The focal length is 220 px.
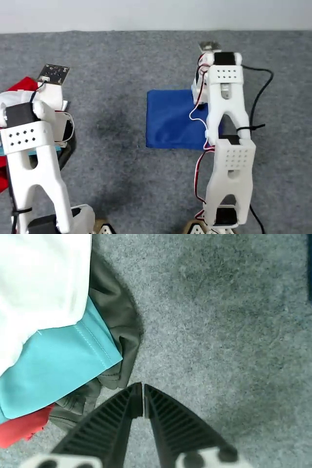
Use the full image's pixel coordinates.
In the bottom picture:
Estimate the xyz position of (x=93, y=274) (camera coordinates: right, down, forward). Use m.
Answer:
(-0.057, -0.071, 0.205)

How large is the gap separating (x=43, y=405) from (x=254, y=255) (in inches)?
9.08

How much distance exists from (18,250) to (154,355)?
5.86 inches

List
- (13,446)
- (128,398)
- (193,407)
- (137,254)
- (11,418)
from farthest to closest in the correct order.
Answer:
(13,446) > (193,407) > (137,254) > (11,418) > (128,398)

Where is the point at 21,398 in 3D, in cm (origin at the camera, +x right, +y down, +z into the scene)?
(-10.3, 3.7, 17.0)

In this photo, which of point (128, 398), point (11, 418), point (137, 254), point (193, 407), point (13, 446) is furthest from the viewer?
point (13, 446)

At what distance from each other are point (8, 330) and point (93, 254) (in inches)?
4.10

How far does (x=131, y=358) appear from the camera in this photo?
0.736 ft

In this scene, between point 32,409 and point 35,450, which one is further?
point 35,450

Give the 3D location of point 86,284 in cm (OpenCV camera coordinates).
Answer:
(-5.9, -5.8, 18.9)

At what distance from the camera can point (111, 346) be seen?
19.0 centimetres

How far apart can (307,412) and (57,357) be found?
10.26 inches

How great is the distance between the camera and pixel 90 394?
0.214 m

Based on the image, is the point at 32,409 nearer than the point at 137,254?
Yes

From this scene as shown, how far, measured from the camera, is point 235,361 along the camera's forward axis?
233 millimetres

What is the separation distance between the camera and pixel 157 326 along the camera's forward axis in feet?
0.749

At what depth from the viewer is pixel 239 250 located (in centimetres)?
20.9

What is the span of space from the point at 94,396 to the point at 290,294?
218mm

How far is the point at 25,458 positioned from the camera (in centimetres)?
27.2

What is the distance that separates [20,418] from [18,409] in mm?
13

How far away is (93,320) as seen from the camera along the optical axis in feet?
0.621

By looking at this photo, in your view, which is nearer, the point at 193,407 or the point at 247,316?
the point at 247,316

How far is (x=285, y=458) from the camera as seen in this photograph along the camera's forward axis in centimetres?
25.4
